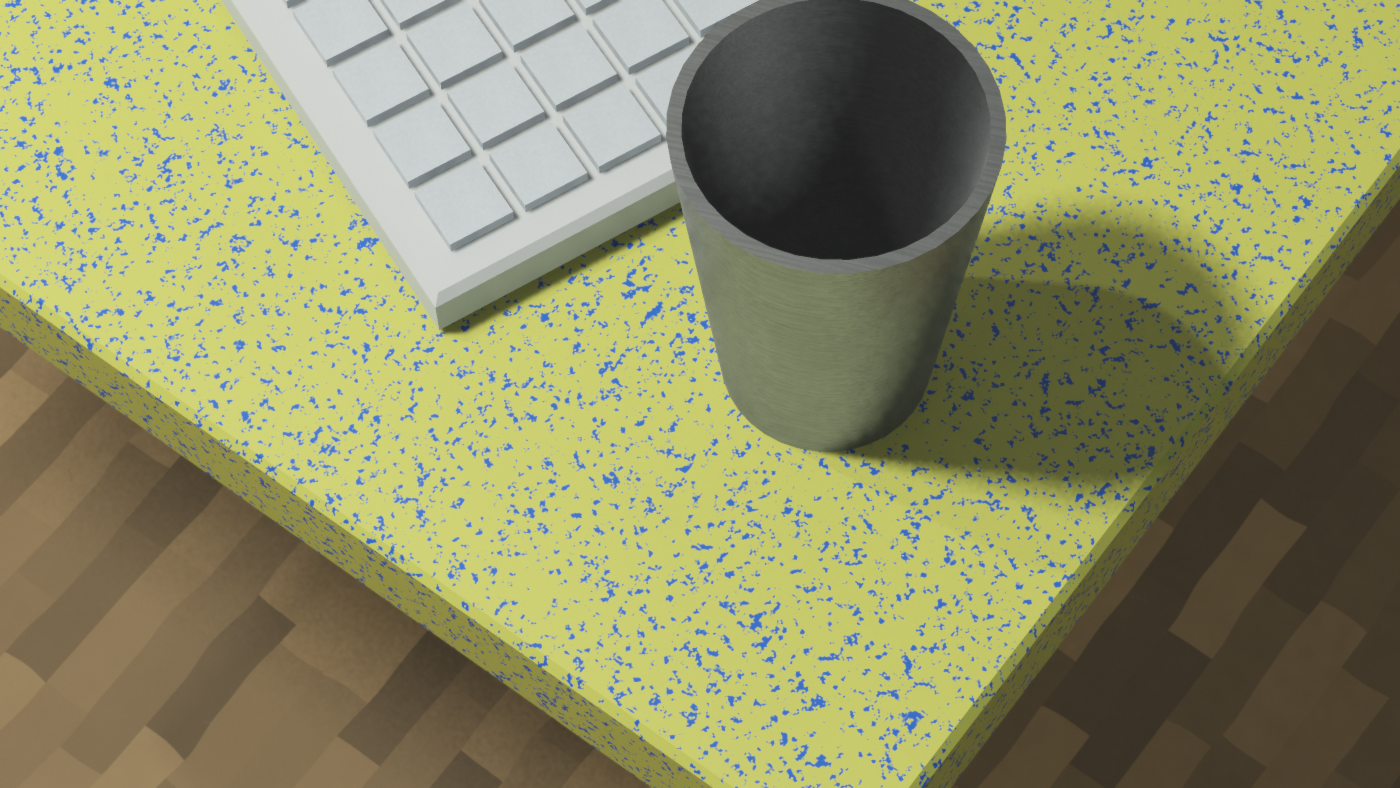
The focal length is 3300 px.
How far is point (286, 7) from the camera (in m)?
0.76
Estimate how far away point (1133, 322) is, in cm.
73.2
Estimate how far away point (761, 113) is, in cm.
68.3
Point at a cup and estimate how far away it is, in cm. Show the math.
Position in the image: (833, 180)
Edges: (686, 226), (980, 226)
Apparent size = 980 − 686 = 294 px
Real size ≈ 5.7 cm
Distance from the camera = focal length × real size ÷ apparent size = 3300 × 5.7 ÷ 294 = 64.0 cm
